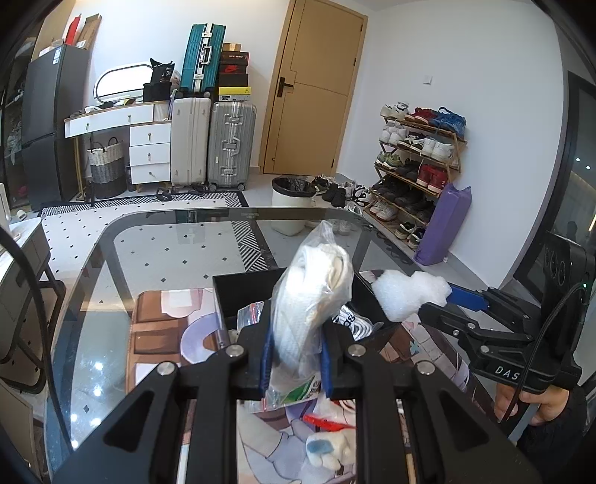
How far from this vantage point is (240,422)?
0.539 feet

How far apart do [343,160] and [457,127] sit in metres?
1.50

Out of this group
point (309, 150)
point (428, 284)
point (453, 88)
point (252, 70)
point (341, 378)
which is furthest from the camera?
point (309, 150)

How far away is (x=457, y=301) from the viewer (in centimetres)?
17.0

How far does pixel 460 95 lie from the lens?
103.3 centimetres

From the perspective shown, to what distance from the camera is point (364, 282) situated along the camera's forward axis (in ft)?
0.87

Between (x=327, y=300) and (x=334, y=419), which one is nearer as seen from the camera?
(x=327, y=300)

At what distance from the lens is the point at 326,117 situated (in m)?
2.15

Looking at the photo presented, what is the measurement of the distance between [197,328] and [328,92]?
248.7cm

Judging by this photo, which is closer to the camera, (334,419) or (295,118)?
(334,419)

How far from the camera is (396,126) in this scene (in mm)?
1424

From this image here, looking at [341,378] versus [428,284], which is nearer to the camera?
[341,378]

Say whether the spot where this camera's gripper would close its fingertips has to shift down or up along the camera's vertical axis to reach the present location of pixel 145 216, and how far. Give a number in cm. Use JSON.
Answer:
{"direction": "up", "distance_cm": 10.7}

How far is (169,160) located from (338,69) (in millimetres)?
1907

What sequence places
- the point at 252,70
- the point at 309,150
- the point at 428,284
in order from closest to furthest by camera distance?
the point at 428,284
the point at 252,70
the point at 309,150

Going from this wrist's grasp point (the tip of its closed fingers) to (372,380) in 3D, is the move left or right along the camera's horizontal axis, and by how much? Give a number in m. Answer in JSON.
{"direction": "right", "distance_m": 0.024}

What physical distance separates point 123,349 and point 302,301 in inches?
9.90

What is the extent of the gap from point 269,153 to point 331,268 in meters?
2.33

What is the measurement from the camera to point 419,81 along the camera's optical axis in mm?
1317

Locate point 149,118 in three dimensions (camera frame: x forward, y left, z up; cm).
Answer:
(120.5, 106.0, 93.4)

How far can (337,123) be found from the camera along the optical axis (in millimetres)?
2230

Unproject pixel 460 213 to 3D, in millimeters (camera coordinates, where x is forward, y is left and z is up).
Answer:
(1179, -1054, 222)

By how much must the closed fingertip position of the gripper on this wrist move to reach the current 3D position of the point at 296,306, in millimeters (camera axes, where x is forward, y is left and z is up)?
(-38, 0, 10)

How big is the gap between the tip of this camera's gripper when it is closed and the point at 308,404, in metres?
0.14

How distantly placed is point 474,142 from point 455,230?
25.13 inches

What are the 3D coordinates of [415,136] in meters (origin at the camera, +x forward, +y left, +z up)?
(1.323, -0.839, 0.785)

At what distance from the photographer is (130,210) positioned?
1.27 metres
